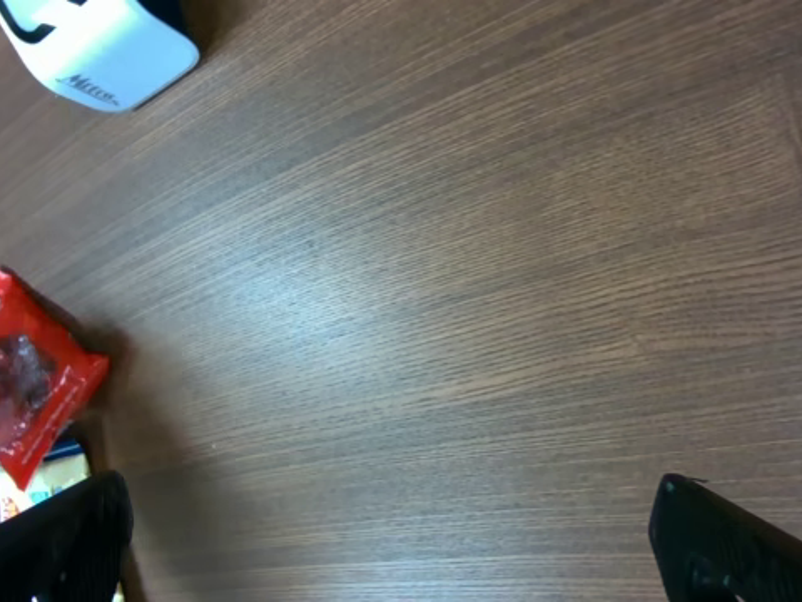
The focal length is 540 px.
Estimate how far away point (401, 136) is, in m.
0.28
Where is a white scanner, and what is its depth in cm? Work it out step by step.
Pixel: (104, 49)
Edges: (20, 56), (197, 56)
Apparent size = 197 - 20 = 177 px
True size ~ 9.7 cm
Distance = focal length * true size / apparent size = 540 * 9.7 / 177 = 29.6 cm
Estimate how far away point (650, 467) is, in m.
0.25
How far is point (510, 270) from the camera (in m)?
0.27
